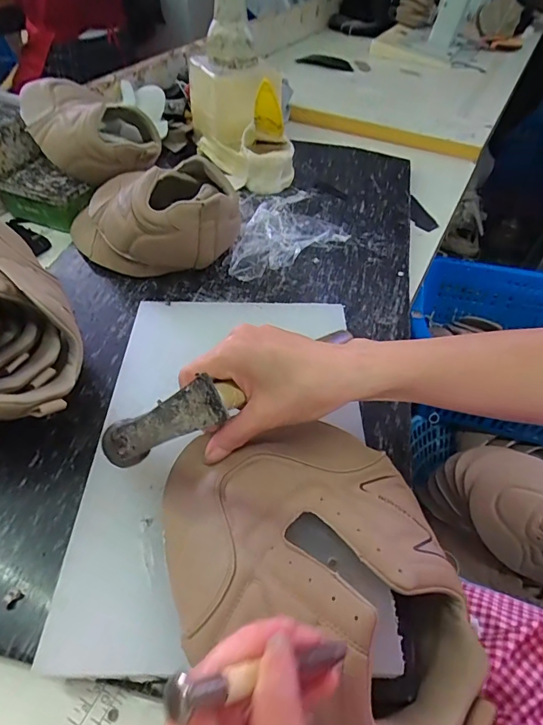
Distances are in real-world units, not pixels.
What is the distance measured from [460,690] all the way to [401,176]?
1.987 ft

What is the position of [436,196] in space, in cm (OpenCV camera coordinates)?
(26.4, -26.5, 70.6)

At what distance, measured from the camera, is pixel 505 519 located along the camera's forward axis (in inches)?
27.07

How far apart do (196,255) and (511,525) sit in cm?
62.2

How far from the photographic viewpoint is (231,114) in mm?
562

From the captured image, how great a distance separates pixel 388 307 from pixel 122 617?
35.4cm

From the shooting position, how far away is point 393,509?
0.913 ft

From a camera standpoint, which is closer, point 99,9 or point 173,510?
point 173,510

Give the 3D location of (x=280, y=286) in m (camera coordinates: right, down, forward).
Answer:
(0.010, -0.082, 0.475)

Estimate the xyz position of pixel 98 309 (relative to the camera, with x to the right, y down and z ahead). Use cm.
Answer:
(-17.2, -5.3, 44.0)

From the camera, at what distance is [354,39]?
0.951 metres

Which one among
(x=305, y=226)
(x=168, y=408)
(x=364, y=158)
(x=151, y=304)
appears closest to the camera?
(x=168, y=408)

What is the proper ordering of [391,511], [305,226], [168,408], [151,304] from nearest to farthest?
[168,408]
[391,511]
[151,304]
[305,226]

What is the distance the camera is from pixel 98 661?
238 mm

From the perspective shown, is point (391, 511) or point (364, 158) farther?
point (364, 158)

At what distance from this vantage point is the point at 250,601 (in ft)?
0.793

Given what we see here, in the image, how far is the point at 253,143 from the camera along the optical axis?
1.964 ft

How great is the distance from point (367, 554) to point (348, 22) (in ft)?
3.651

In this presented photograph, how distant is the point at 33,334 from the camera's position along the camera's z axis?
1.121ft

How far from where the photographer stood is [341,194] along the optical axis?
1.969 ft

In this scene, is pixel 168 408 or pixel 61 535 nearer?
pixel 168 408

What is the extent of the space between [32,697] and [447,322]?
1.066m

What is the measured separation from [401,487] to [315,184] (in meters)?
0.450
